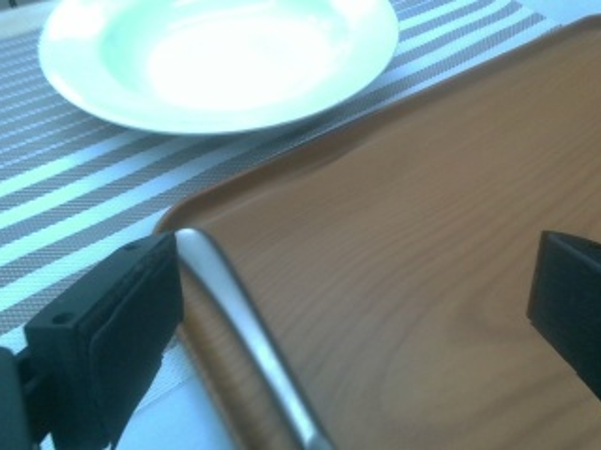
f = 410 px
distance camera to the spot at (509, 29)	12.0 inches
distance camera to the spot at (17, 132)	9.5 inches
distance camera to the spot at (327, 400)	5.9 inches
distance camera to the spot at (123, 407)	2.8 inches
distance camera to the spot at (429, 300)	6.8 inches
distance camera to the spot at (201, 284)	7.0 inches
